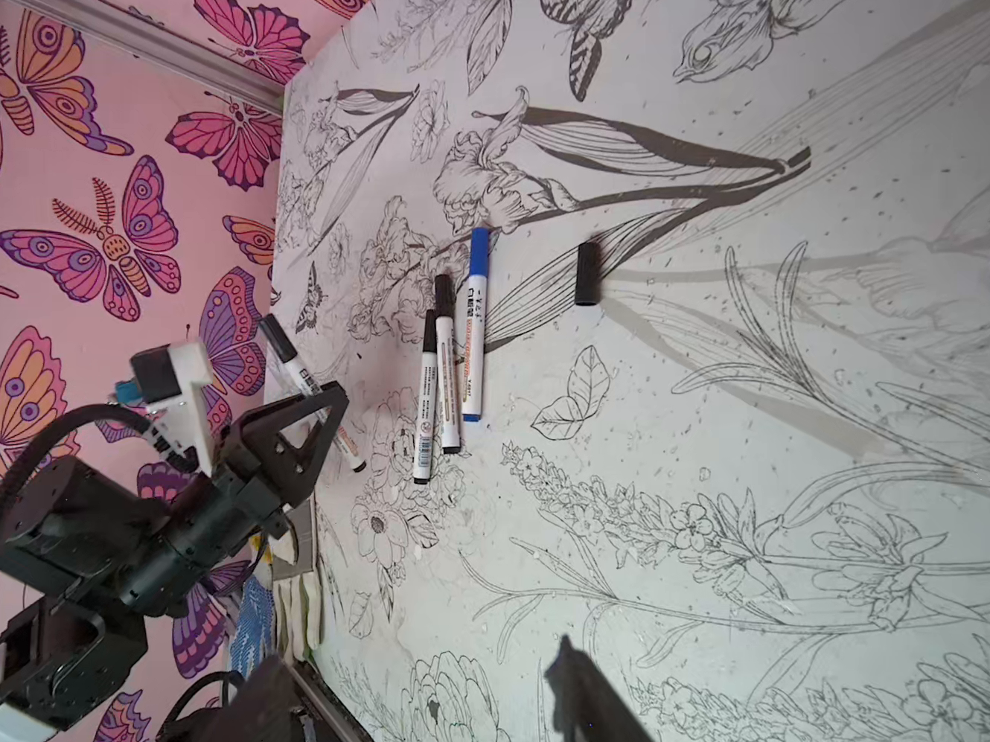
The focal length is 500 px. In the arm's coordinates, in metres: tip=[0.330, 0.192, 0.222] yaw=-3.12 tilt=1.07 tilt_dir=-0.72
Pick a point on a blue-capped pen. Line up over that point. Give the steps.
Blue-capped pen: at (476, 324)
Spot straight below the gripper: (800, 568)
Offset right in the image ≈ -0.182 m
Offset up in the image ≈ 0.145 m
Image right, in the arm's axes = (cos(yaw), sin(yaw)) = (cos(-3.12), sin(-3.12)) = (-1.000, -0.022)
Image up, in the arm's axes = (-sin(yaw), cos(yaw)) = (0.022, -1.000)
Move = offset right * image right + offset up * image up = -0.182 * (-1.000, -0.022) + 0.145 * (0.022, -1.000) = (0.185, -0.141) m
Target = tip + move = (0.330, 0.192) + (0.185, -0.141) = (0.515, 0.051) m
Length of the move = sqrt(0.185^2 + (-0.141)^2) = 0.233 m
Lined up before moving (within 0.02 m)? 0.233 >= 0.02, so no
